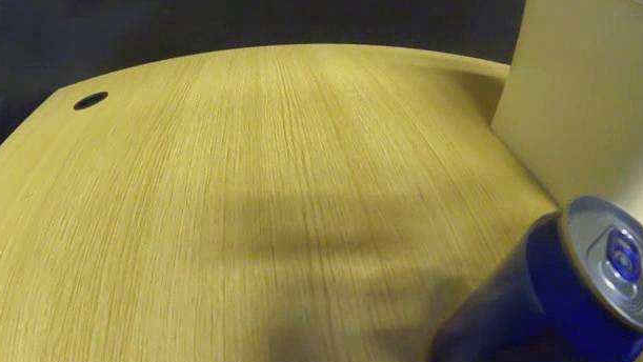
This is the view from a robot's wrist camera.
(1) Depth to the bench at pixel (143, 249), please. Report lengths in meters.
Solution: 0.183
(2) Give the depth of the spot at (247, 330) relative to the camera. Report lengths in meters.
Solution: 0.146
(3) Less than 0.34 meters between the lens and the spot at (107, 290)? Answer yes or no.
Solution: Yes.
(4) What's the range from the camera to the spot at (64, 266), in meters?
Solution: 0.169
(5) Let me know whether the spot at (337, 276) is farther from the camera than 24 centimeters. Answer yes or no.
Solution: No.
